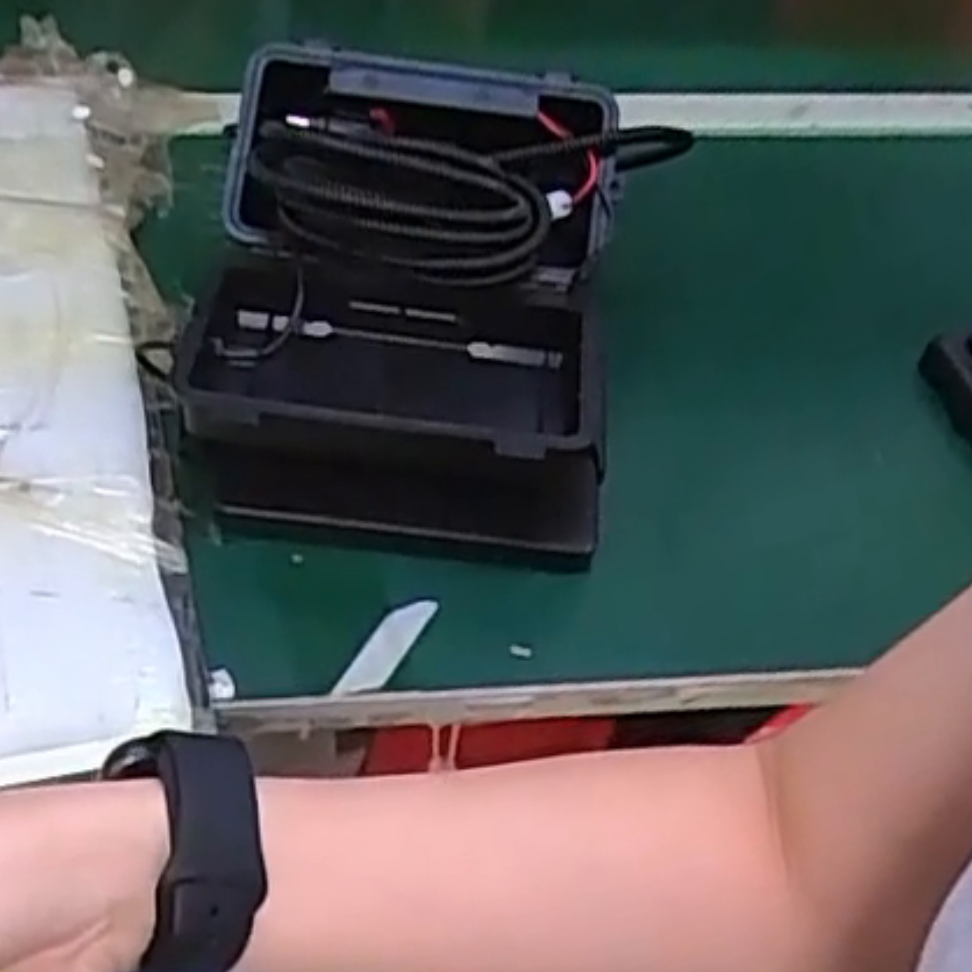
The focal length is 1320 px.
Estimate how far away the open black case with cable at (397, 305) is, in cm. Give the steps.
Edge pixels: (481, 68), (366, 535)
Physical size ≈ 21.1 cm
Size in pixels = sqrt((481 - 366)^2 + (535 - 68)^2) = 481 px
Depth = focal length * physical size / size in pixels = 1320 * 21.1 / 481 = 57.9 cm
